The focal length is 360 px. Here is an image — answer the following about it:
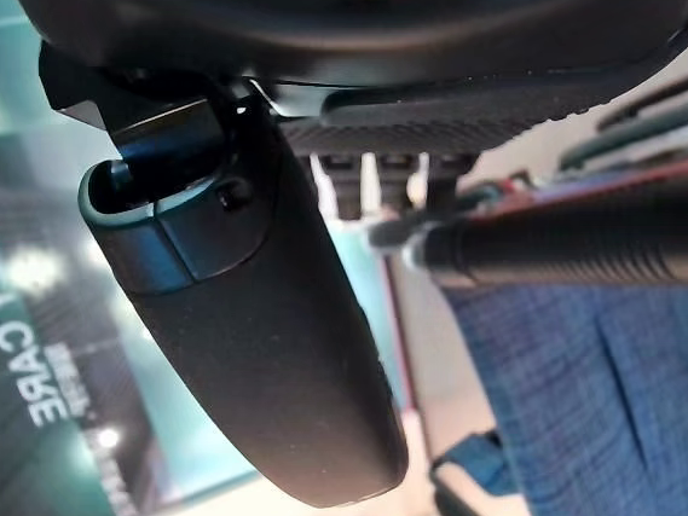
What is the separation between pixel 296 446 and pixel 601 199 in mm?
79

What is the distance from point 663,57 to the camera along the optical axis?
0.062 meters

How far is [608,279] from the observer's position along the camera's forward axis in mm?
65

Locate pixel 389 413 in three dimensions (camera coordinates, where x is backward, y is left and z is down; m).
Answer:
(-0.085, -0.011, 0.037)

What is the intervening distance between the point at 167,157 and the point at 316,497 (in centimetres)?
8.3

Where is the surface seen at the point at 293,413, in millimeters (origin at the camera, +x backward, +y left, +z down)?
(-74, 10, 32)

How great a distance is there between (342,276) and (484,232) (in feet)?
0.131

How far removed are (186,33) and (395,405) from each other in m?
0.086

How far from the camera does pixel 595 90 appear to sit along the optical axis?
67mm

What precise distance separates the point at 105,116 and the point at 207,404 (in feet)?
0.176

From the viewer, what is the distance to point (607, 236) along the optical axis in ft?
0.209

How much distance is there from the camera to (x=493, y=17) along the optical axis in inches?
2.09

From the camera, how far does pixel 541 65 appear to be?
0.205ft

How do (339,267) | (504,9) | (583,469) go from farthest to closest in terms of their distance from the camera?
(583,469) > (339,267) > (504,9)

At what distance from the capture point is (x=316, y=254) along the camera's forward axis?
6.7cm

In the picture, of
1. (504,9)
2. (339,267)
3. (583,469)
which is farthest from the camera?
(583,469)

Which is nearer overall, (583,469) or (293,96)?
(293,96)

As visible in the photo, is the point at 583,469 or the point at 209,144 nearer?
the point at 209,144

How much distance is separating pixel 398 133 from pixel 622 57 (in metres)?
0.042

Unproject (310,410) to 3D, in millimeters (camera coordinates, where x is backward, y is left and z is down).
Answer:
(-74, 7, 31)

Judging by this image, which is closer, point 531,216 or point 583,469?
point 531,216

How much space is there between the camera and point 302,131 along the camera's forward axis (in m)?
0.082

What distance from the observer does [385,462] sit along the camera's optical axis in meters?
0.086
